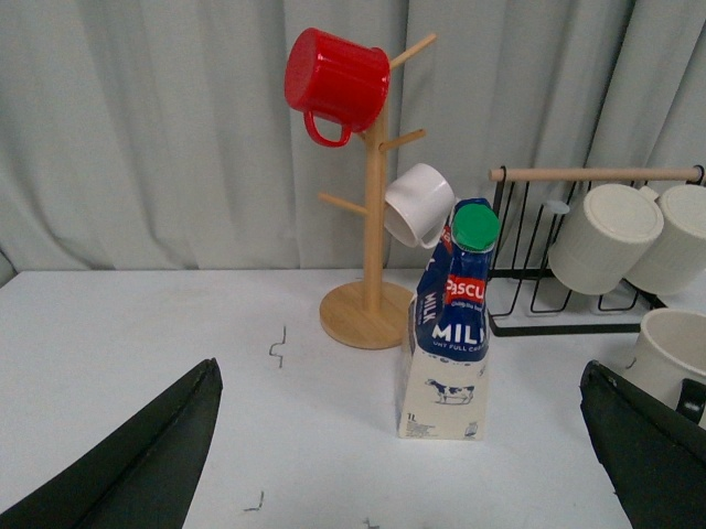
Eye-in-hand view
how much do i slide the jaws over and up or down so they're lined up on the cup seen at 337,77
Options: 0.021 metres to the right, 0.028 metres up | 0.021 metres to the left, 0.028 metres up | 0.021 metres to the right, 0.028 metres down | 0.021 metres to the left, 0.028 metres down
0.021 metres to the left, 0.028 metres up
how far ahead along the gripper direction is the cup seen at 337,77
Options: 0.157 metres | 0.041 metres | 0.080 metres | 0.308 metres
0.308 metres
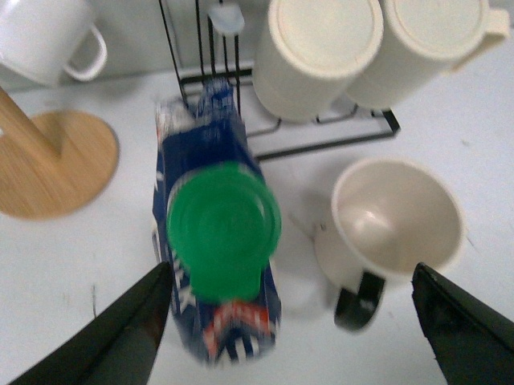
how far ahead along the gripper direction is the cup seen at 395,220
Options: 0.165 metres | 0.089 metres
0.165 metres
